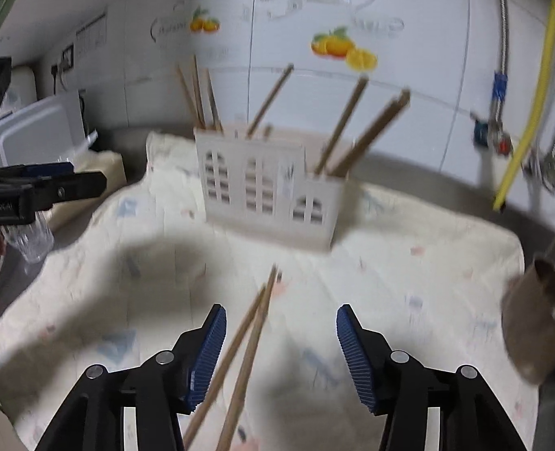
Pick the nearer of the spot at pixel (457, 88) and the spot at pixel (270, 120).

spot at pixel (457, 88)

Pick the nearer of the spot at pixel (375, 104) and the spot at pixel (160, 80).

spot at pixel (375, 104)

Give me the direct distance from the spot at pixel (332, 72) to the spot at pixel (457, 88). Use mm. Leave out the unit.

192

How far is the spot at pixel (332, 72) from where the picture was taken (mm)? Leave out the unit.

319

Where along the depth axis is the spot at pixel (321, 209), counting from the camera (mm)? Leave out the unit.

292

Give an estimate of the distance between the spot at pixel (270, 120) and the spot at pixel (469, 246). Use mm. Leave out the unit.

391

